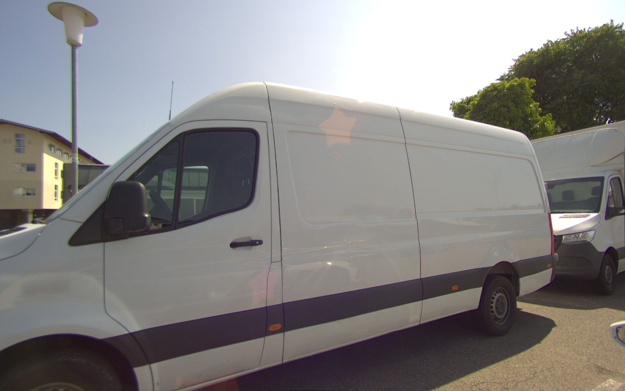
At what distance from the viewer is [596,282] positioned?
221 inches

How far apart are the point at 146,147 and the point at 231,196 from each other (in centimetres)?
67

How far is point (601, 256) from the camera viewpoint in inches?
224

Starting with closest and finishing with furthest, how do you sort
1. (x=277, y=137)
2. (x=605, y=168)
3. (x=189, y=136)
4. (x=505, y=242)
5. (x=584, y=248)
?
(x=189, y=136) → (x=277, y=137) → (x=505, y=242) → (x=584, y=248) → (x=605, y=168)

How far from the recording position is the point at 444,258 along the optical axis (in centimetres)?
340

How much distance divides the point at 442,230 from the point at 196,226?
253 centimetres

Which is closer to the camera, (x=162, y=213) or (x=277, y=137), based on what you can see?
(x=162, y=213)

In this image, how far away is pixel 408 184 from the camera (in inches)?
131

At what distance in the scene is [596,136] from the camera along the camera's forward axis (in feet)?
22.1

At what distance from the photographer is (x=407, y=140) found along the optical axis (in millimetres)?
3428

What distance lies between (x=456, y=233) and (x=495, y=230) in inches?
28.7

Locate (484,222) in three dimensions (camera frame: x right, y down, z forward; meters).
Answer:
(2.04, 0.28, 3.86)

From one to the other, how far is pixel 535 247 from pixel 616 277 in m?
4.47

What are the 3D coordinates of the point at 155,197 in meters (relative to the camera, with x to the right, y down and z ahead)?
(-1.08, 0.00, 2.17)

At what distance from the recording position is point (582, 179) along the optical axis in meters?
6.34

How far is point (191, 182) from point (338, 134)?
1.35 meters

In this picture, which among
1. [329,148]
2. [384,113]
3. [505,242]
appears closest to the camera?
[329,148]

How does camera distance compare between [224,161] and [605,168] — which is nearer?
[224,161]

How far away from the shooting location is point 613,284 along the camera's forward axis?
631 cm

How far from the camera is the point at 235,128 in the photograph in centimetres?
246

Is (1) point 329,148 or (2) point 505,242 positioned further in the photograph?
(2) point 505,242

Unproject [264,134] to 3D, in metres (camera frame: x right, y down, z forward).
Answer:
(-0.41, -0.49, 2.57)

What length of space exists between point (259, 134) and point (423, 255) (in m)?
2.00
